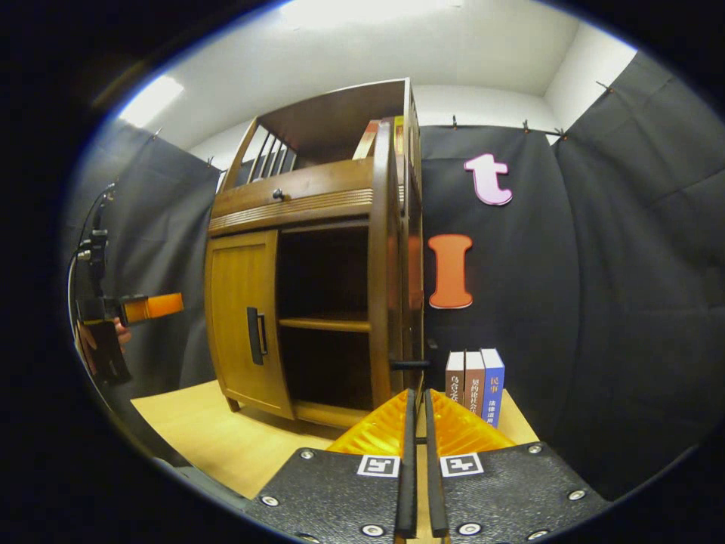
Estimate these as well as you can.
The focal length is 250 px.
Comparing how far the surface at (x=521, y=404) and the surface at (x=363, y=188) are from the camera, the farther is the surface at (x=521, y=404).
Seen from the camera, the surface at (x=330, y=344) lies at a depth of 86.4 cm.
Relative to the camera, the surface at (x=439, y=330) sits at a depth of 86.1 cm.
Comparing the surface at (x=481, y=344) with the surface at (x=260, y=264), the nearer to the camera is the surface at (x=260, y=264).
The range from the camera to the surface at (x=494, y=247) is 82.7 cm.
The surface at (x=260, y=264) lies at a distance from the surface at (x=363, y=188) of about 30.6 cm.
